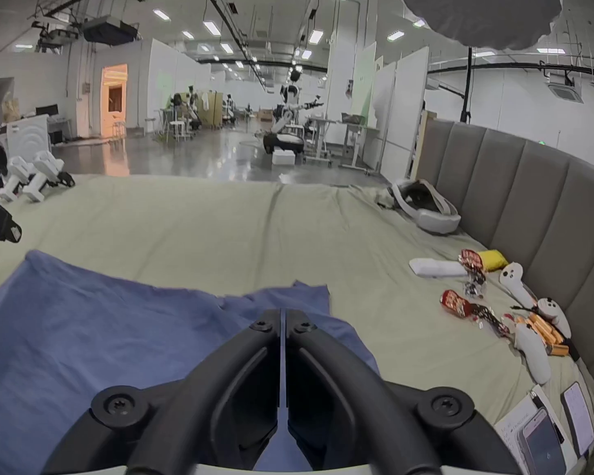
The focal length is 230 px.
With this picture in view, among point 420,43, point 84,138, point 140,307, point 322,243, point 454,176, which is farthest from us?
point 420,43

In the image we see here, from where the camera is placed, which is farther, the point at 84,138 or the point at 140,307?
the point at 84,138

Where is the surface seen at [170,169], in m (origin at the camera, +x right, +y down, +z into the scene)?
(-1.739, -0.915, 2.773)

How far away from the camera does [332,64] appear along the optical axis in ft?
14.873

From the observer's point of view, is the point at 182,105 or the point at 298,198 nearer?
the point at 298,198

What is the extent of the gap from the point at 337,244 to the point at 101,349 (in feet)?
1.542

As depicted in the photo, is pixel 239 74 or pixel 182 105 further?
pixel 239 74

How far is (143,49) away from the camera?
4.045 m

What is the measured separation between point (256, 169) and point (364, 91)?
7.195 feet

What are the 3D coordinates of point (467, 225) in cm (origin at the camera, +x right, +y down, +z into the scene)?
(55.0, -2.6, 62.3)

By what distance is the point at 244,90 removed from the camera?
5735 millimetres

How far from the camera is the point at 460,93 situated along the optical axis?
585.8 centimetres

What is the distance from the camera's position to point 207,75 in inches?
216.88

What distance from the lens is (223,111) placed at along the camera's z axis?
19.379 ft

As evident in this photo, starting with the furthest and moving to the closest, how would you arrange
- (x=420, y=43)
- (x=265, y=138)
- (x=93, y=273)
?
(x=420, y=43) > (x=265, y=138) > (x=93, y=273)

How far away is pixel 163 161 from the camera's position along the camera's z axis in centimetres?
305.7

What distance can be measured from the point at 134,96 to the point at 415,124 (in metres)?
7.015

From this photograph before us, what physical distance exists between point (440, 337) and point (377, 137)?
363.2 centimetres

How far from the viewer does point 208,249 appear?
1.424 feet

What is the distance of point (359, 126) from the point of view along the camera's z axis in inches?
128.50

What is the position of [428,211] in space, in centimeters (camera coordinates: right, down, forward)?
(38.4, -6.8, 61.0)

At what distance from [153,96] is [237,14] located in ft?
11.974

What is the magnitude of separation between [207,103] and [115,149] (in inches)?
123.81
